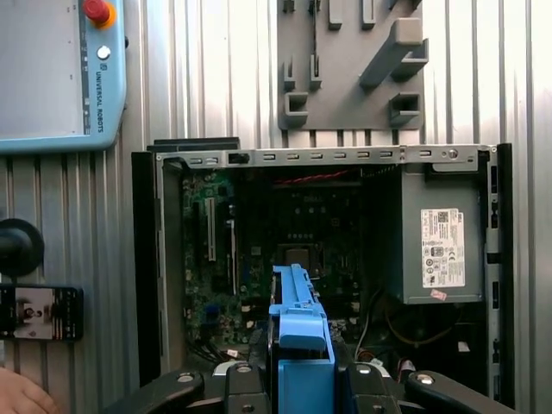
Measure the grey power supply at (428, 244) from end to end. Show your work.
Real size ≈ 12.7 cm
Endpoints: (428, 302), (429, 174)
Size in pixels = sqrt((429 - 428)^2 + (302 - 174)^2) = 128 px
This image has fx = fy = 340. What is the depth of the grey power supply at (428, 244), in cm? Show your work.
Depth = focal length * real size / size in pixels = 340 * 12.7 / 128 = 33.7 cm
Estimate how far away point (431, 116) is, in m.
0.491
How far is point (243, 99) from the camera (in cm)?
48.7
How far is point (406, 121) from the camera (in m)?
0.469
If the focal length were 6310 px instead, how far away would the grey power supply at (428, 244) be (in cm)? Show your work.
Depth = focal length * real size / size in pixels = 6310 * 12.7 / 128 = 626.1 cm
